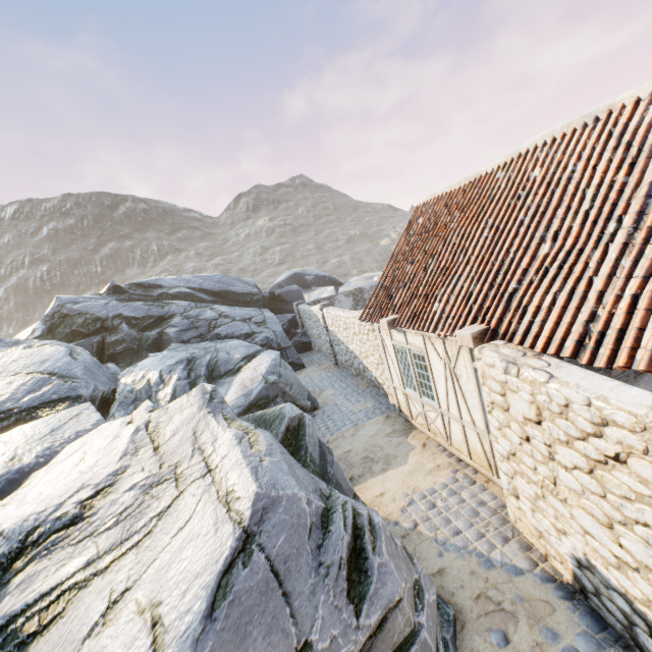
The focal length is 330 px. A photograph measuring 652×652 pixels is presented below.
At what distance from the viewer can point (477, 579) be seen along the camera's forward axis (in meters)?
4.63

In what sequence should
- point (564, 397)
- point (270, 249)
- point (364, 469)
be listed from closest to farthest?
point (564, 397)
point (364, 469)
point (270, 249)

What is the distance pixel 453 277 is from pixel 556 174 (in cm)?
238

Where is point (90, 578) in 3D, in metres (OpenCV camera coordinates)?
(-2.12, 2.27, 2.93)

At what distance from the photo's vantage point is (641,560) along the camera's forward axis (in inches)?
120

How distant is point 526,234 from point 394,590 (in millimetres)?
5500

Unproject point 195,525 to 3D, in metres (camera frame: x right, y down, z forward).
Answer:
(-1.21, 1.84, 3.01)

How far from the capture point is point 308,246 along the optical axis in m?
77.2

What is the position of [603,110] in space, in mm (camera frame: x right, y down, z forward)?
(4474, -3473, 5254)

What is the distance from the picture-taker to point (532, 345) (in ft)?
14.4

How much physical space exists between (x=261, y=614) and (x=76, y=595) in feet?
5.90

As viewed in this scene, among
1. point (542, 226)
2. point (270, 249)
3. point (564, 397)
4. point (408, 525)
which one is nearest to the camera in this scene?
point (564, 397)

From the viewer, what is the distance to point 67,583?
2.92 m

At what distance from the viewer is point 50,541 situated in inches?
130

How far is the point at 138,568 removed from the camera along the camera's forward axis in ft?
9.40

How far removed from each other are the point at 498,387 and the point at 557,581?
103 inches

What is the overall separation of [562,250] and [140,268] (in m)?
87.0

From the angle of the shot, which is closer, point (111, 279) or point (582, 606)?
point (582, 606)

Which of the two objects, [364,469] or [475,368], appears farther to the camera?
[364,469]

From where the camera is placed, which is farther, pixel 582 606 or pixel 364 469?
pixel 364 469

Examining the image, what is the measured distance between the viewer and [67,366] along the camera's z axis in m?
9.70

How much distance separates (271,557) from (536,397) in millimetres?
3284

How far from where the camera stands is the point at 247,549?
263cm
